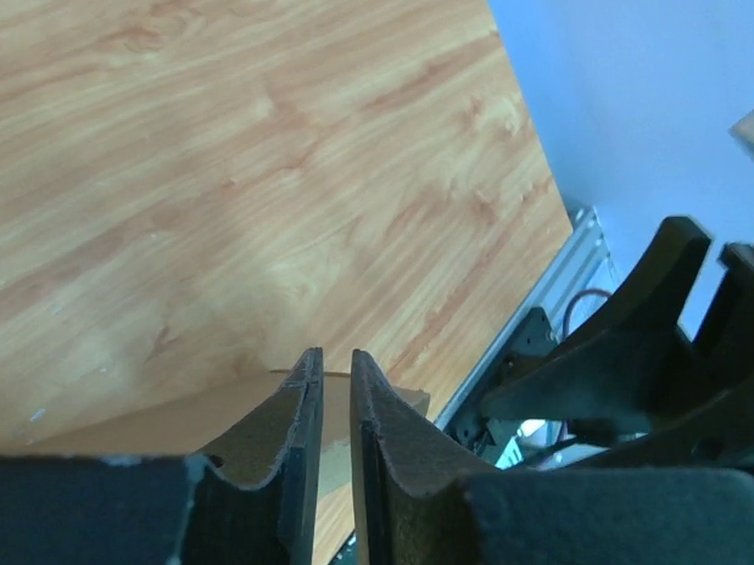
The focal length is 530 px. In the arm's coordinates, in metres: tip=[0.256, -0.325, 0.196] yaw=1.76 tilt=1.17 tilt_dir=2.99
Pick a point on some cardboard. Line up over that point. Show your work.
Cardboard: pixel (174, 426)
Where the gripper would land: (124, 367)
Gap right in the picture ≈ 0.018 m
Gap up in the picture ≈ -0.031 m
Picture right, in the arm's axes = (cos(yaw), sin(yaw)) = (cos(1.76), sin(1.76)) = (-0.188, 0.982)
Picture up, in the arm's axes = (-sin(yaw), cos(yaw)) = (-0.982, -0.188)
Move = gap right × picture right + gap up × picture up = 0.018 × (-0.188, 0.982) + (-0.031) × (-0.982, -0.188) = (0.027, 0.024) m
Goal = tip + move = (0.256, -0.325) + (0.027, 0.024) = (0.283, -0.301) m
Distance to move = √(0.027² + 0.024²) = 0.036 m
Lined up to begin with (within 0.02 m)? 0.036 ≥ 0.02, so no
